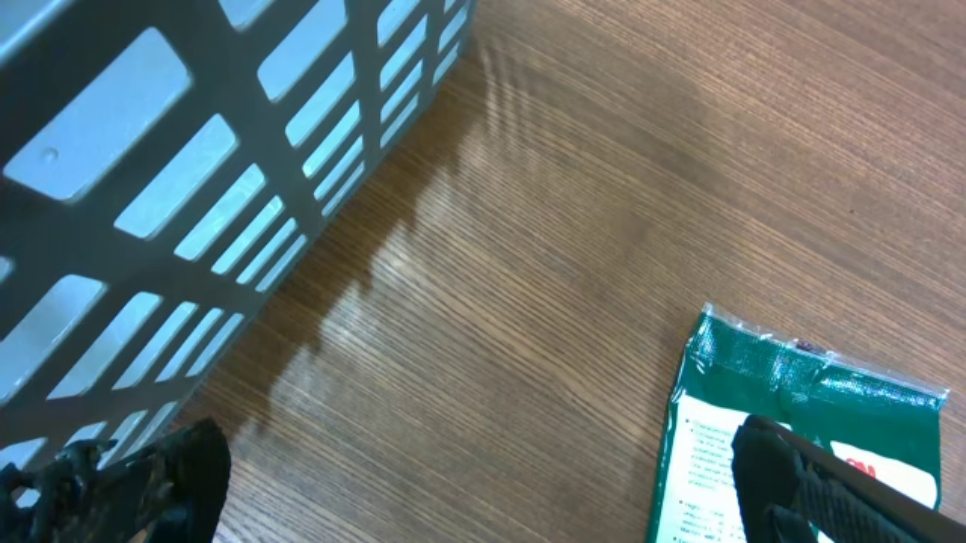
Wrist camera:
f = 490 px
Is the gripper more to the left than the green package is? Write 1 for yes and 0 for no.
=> 1
